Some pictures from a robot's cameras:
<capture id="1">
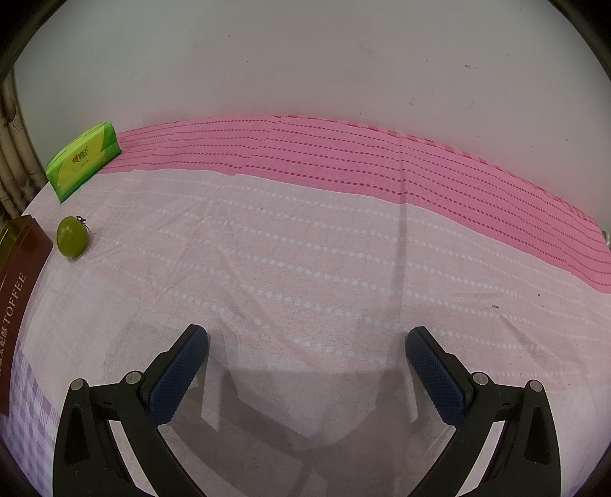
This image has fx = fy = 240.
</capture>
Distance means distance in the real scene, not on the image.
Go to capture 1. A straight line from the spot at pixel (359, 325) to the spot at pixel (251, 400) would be 6.5 centimeters long.
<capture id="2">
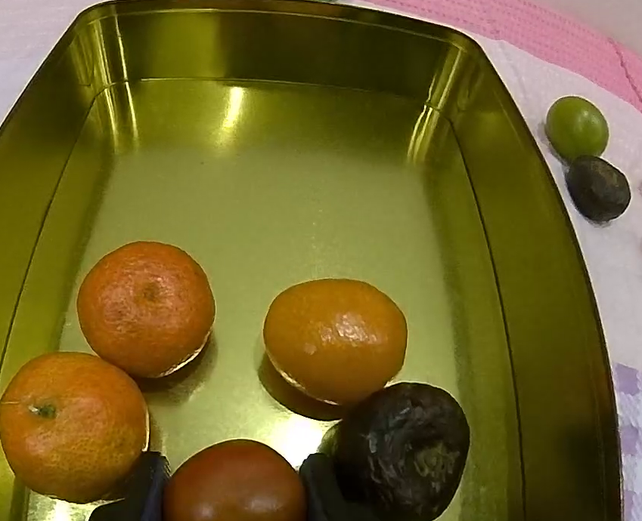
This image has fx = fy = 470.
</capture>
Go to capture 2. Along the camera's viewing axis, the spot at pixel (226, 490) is 9.1 centimeters out.
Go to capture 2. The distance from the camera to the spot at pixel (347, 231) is 17.4 centimeters.
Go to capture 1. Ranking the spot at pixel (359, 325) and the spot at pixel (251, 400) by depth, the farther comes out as the spot at pixel (359, 325).
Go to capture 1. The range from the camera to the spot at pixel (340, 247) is 14.5 centimeters.
